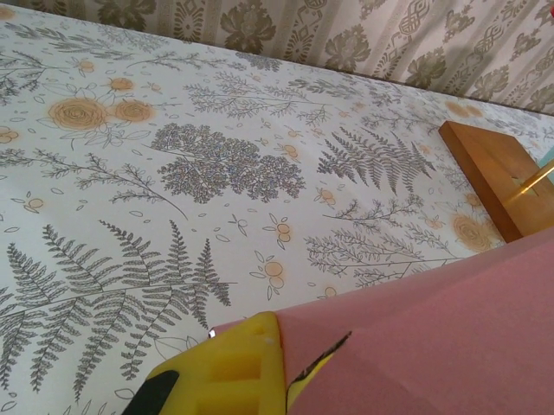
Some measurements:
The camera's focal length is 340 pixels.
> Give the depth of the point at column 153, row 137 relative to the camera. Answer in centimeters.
27.7 centimeters
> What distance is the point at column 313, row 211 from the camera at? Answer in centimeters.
28.0 centimeters
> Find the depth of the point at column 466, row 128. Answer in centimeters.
43.3 centimeters
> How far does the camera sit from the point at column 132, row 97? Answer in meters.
0.299 meters
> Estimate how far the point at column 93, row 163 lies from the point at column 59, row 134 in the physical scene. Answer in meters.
0.038 meters
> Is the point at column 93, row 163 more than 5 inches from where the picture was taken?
yes
